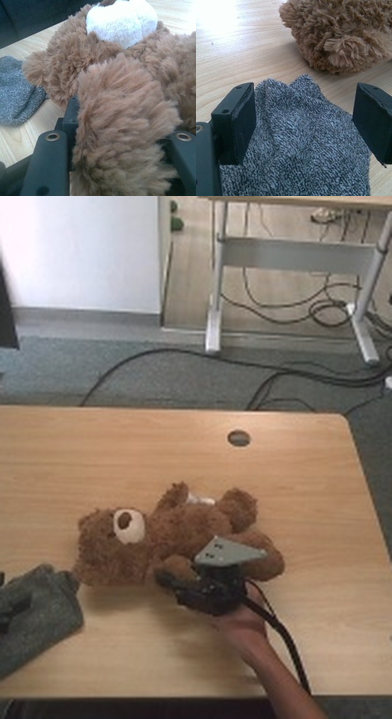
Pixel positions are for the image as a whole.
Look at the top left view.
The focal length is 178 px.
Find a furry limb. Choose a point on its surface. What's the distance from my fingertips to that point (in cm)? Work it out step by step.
Where the fingertips would meet: at (105, 108), depth ≈ 11.2 cm
Furry limb: at (119, 135), depth ≈ 7.1 cm
Ahead = object depth - fingertip depth = 7.1 - 11.2 = -4.1 cm
Right of the fingertips ≈ 0.2 cm
Down from the fingertips ≈ 0.8 cm
Distance = sqrt(ahead^2 + right^2 + down^2) = sqrt((-4.1)^2 + 0.2^2 + 0.8^2) = 4.2 cm
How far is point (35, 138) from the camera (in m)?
0.205
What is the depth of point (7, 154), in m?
0.195
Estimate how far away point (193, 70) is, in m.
0.085
